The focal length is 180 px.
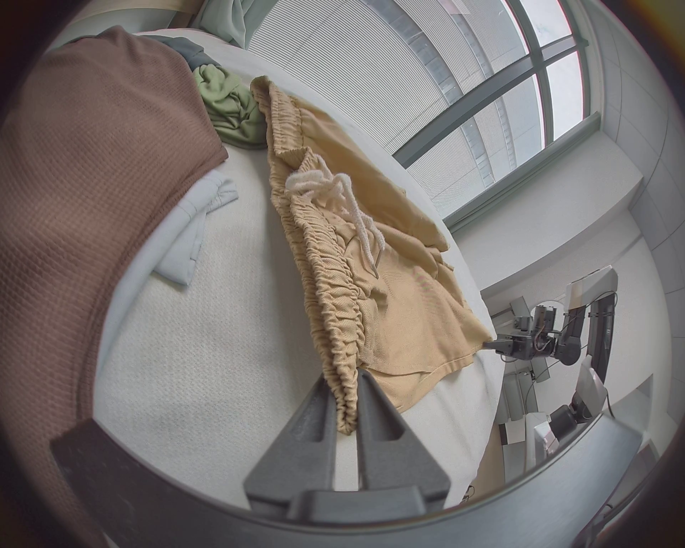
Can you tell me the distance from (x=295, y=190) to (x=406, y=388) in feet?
0.562

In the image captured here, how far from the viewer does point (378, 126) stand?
1041 mm

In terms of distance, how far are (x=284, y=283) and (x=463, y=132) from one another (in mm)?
1745

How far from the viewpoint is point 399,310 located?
0.168m

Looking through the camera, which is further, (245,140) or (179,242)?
(245,140)

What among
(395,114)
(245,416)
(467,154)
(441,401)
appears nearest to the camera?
(245,416)

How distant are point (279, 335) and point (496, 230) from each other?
7.527 ft

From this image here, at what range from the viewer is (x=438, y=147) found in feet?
3.806

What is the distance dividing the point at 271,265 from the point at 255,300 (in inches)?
1.06

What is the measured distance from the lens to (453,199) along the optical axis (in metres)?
1.666

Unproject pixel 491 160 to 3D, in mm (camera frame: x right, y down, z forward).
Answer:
(1408, -1070, 1248)

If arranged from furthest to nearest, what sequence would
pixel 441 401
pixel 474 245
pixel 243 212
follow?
1. pixel 474 245
2. pixel 441 401
3. pixel 243 212

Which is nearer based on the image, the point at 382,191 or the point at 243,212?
the point at 243,212

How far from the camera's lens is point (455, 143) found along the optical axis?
1129mm

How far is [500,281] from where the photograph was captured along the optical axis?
155.1cm

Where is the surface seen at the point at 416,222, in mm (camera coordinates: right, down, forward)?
(113, -78, 261)

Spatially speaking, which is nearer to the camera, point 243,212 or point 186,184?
point 186,184

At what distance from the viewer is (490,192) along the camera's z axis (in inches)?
59.07

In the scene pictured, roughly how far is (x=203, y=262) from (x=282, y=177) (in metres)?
0.088

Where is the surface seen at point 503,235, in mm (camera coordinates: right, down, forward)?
(1688, -403, 1519)

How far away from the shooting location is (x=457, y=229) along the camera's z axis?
1855 millimetres

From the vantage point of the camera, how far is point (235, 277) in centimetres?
9.4

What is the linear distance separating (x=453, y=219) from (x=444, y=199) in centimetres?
30.7
